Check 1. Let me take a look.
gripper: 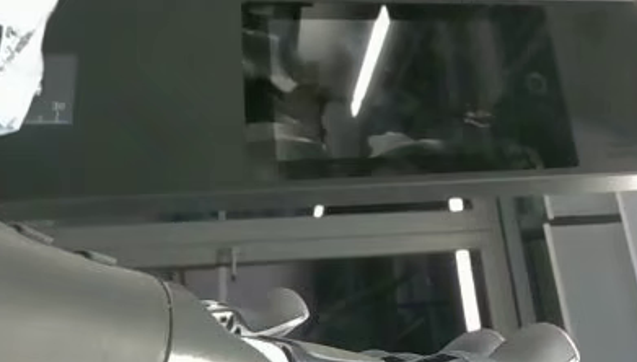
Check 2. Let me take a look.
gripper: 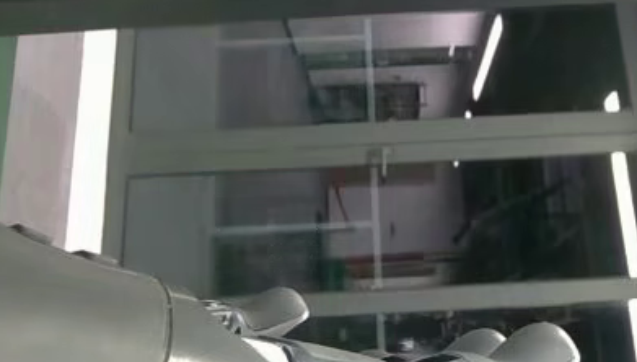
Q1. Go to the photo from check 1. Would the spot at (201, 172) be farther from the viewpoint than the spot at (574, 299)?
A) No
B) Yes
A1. A) No

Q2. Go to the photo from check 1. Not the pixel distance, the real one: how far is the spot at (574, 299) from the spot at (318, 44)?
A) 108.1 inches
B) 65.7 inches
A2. A) 108.1 inches

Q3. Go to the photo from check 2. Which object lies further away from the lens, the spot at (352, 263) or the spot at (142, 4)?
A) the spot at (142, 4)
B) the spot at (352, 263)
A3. B) the spot at (352, 263)

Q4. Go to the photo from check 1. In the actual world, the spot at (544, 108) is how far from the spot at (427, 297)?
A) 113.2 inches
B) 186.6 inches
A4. A) 113.2 inches

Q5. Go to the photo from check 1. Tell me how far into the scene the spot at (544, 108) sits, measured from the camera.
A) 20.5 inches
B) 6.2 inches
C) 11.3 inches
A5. A) 20.5 inches

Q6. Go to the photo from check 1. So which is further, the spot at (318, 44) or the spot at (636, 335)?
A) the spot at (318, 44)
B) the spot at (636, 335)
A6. B) the spot at (636, 335)

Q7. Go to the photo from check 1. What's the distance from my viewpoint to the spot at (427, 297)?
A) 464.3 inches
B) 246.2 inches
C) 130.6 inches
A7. C) 130.6 inches

